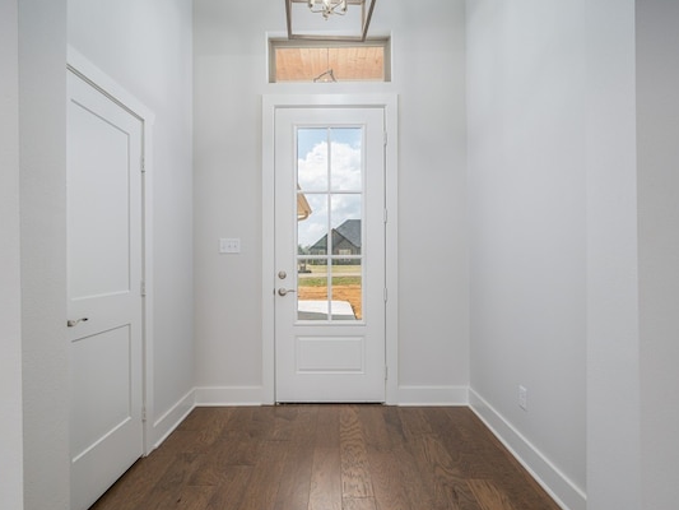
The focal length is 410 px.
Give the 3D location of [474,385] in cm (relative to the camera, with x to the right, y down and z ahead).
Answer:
(96, 94, 292)

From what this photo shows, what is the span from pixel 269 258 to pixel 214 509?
1666mm

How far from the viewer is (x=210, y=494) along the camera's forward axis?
72.4 inches

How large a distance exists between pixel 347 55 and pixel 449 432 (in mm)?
2782

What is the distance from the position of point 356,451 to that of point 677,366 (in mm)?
1609

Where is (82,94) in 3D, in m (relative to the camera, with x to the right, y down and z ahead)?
(-1.08, -0.67, 1.68)

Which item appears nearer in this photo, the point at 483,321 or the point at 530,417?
the point at 530,417

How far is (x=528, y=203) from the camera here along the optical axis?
7.02ft

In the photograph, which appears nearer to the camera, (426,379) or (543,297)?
(543,297)

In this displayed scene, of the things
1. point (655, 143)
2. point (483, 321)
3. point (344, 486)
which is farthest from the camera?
point (483, 321)

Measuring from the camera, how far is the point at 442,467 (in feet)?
6.86

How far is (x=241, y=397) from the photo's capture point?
2994mm

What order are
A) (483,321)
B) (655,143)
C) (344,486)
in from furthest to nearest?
(483,321) > (344,486) > (655,143)

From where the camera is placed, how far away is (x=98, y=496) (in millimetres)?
1783

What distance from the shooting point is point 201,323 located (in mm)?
3013

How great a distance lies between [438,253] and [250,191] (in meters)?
1.48

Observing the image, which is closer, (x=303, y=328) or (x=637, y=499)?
(x=637, y=499)

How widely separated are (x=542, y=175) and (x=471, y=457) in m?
1.52

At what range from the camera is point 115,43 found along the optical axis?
1.96m

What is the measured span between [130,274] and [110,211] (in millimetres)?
369

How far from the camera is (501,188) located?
2.47 metres

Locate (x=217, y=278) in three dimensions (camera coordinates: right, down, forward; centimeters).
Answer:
(-92, 18, 302)

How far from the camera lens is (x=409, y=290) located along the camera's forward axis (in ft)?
9.98
